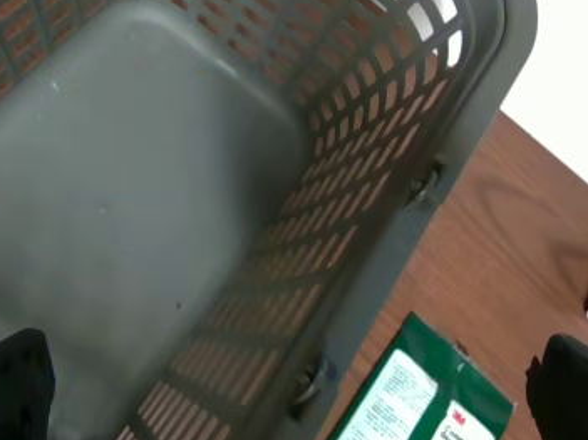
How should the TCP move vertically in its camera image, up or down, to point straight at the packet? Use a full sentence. Going by the hand-eye camera, the hand must shift toward the packet down.
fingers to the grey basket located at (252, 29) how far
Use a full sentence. The grey basket sits 416 mm from the gripper's fingertips.
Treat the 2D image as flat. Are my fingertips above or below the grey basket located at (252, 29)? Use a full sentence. In the 2D image, the fingertips are below the grey basket located at (252, 29).
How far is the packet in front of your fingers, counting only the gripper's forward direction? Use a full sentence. The axial distance from the jaws to the packet is 264 mm.
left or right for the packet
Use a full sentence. Aligning the TCP with the packet requires a shift to the right.
